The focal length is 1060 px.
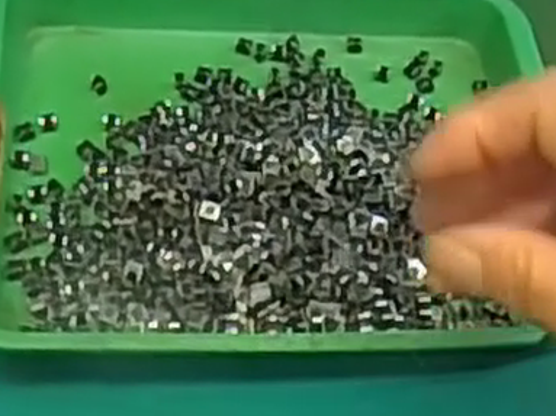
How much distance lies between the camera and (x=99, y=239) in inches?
14.22

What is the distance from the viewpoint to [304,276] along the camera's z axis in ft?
1.156

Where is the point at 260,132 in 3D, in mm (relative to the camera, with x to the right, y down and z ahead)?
(-6, -28, 394)

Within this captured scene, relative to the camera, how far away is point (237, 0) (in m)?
0.420

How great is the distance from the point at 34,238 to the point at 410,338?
0.429ft

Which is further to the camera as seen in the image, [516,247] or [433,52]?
[433,52]

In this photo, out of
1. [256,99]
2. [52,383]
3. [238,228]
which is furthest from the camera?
[256,99]

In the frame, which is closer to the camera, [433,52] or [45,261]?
[45,261]

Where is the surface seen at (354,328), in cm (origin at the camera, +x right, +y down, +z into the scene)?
(2.5, 3.8, 34.3)

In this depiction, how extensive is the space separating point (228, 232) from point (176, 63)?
92 mm

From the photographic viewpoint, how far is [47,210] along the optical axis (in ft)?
1.213

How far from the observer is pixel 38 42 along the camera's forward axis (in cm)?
41.5

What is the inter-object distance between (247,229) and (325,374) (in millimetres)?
57

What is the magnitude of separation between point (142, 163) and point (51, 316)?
68 millimetres

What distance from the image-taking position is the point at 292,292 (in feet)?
1.145

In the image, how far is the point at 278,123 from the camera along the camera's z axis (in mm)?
398

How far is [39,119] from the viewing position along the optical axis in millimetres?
393

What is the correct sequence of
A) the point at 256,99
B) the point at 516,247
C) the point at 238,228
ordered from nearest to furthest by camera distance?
the point at 516,247, the point at 238,228, the point at 256,99

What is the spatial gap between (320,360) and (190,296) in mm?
47

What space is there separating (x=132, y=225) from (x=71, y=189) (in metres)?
0.028

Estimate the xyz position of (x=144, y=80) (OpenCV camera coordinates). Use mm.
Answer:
(-52, -50, 413)

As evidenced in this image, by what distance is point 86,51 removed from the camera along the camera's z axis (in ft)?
1.368
